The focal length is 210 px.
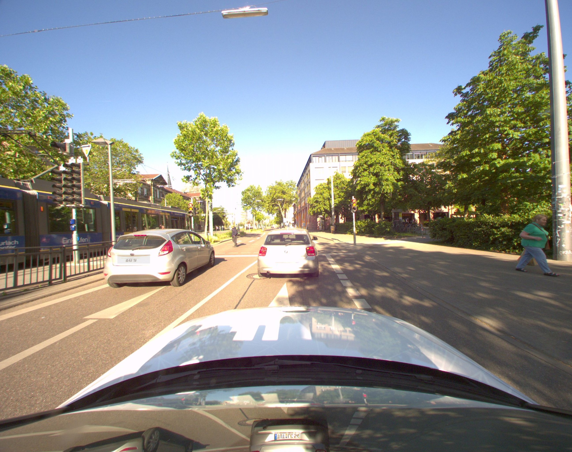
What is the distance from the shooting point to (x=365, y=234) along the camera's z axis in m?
23.1

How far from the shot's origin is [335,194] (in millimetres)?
40915

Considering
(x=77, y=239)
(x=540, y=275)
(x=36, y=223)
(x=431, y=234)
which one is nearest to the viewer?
(x=540, y=275)

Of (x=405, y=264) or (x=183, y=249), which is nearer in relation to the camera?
(x=183, y=249)

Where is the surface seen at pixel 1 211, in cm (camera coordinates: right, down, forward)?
(-973, -43, 723)

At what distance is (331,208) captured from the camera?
119 feet

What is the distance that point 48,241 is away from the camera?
8744 millimetres

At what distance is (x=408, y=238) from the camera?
57.3 ft

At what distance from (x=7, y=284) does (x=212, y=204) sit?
58.5 ft

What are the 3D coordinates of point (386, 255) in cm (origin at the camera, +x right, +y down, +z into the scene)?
(436, 138, 966)

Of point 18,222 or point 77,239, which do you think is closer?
point 18,222

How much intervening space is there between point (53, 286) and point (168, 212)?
48.0ft

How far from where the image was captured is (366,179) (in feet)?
67.7

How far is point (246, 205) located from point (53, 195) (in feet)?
171

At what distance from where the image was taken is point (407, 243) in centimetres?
1429

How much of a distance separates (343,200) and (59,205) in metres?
27.9

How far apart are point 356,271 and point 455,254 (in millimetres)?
5396

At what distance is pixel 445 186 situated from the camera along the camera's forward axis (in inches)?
434

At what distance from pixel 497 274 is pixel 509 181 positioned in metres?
5.75

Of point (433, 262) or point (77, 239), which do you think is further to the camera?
point (77, 239)

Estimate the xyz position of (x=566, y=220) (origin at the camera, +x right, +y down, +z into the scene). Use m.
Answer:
(8.92, -0.13, 6.90)

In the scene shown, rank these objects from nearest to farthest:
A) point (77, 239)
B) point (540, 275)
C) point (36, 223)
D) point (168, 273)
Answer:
point (168, 273) → point (540, 275) → point (36, 223) → point (77, 239)

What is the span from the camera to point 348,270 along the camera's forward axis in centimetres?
684
